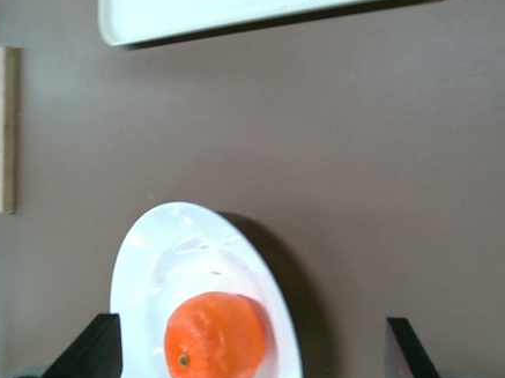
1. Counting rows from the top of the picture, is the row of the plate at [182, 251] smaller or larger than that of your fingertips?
smaller
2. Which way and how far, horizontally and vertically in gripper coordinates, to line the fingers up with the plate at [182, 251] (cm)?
left: 7.6 cm, then down: 4.0 cm
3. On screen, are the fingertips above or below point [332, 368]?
above
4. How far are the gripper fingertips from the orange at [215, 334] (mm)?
around 152 mm
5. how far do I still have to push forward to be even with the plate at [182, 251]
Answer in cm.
around 21.5 cm
